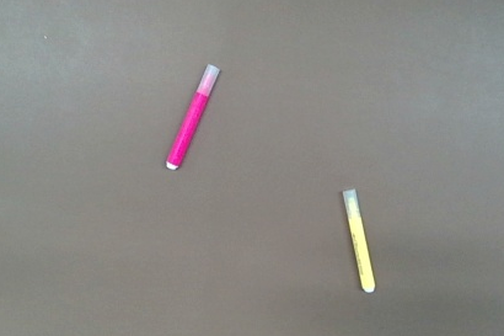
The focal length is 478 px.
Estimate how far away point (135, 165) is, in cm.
58.8
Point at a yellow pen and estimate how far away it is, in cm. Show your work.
Position in the image: (359, 241)
Opposite edges: (348, 189), (369, 292)
Span in the image = √((369 − 348)² + (292 − 189)²) = 105 px
True span ≈ 13.3 cm
Depth = focal length × true span / span in the image = 478 × 13.3 / 105 = 60.5 cm
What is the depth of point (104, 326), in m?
0.617
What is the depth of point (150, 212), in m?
0.596
